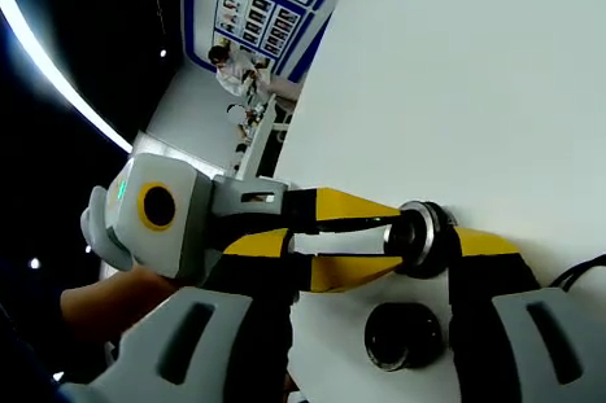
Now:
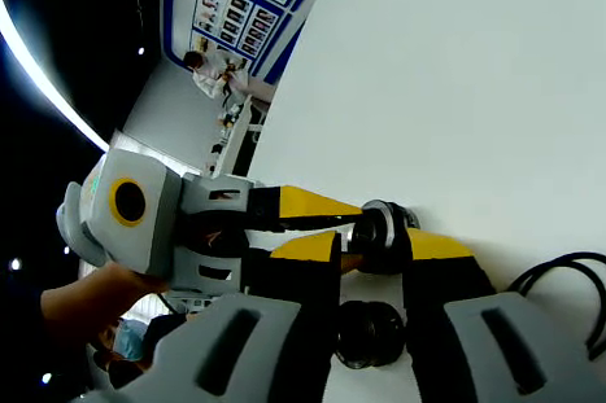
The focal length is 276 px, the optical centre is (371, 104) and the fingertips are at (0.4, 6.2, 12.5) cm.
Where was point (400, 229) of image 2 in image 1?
[441, 229]
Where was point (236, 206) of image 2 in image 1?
[270, 209]
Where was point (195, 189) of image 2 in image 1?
[226, 192]
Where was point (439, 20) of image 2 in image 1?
[470, 16]
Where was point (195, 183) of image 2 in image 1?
[226, 185]
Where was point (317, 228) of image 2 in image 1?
[352, 230]
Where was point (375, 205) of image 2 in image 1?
[413, 206]
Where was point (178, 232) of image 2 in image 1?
[208, 235]
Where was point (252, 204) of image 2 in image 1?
[287, 206]
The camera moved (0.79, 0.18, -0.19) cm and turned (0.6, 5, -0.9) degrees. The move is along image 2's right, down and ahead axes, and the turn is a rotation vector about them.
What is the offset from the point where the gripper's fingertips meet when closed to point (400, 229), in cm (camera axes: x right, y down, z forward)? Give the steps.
In image 1: (441, 229)
Lens distortion: too large to triangulate
Depth by eye: about 12.5 cm
Right of the camera: about 1.4 cm
Down from the camera: about 6.2 cm
Offset = (right, down, depth) - fingertips = (1.4, 6.2, 12.5) - (0.4, 6.2, 12.5) = (1.0, 0.0, 0.0) cm
Would closing now pinch that exact spot? yes
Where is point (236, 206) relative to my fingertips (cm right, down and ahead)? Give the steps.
In image 1: (270, 209)
Lens distortion: too large to triangulate
Depth by eye: about 14.4 cm
Right of the camera: about -8.1 cm
Down from the camera: about 6.2 cm
Offset = (right, down, depth) - fingertips = (-8.1, 6.2, 14.4) - (0.4, 6.2, 12.5) = (-8.5, 0.0, 1.9) cm
Would closing now pinch that exact spot? no
